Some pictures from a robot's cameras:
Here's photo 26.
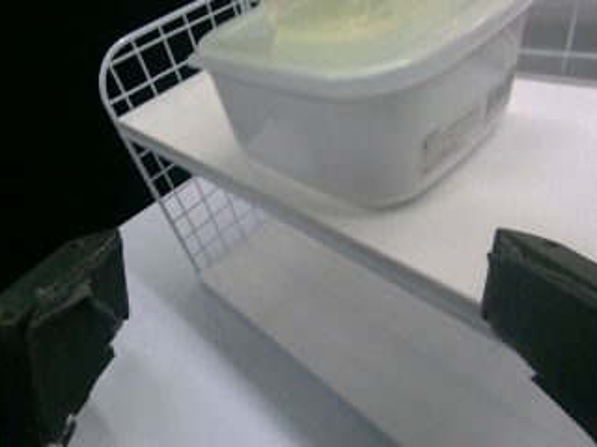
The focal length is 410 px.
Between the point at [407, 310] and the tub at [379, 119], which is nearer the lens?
tub at [379, 119]
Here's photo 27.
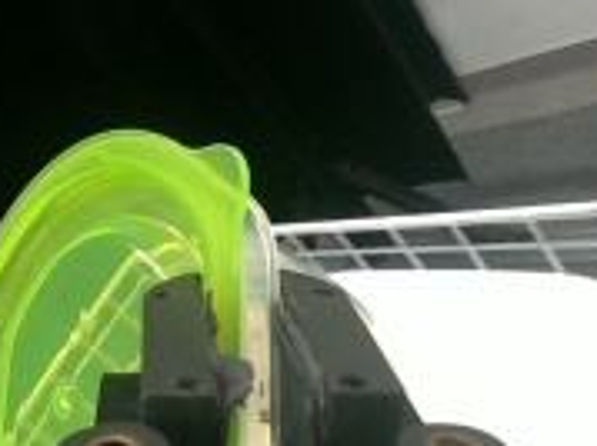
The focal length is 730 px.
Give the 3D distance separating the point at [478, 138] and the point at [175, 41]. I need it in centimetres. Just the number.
80
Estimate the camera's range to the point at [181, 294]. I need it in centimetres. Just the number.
12
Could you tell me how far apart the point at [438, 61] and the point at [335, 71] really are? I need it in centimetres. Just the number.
59
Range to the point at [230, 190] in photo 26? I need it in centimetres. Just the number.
23
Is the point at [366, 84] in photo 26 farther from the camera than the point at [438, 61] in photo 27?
No.
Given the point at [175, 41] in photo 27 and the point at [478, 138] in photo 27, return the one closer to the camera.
point at [175, 41] in photo 27
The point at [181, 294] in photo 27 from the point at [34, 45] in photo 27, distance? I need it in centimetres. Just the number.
121
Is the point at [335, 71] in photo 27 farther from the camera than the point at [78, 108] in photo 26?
Yes.
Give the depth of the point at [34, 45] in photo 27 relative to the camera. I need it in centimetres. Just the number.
120
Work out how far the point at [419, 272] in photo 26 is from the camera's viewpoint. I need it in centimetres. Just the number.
15
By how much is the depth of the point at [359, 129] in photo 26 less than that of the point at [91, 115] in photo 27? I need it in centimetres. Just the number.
113
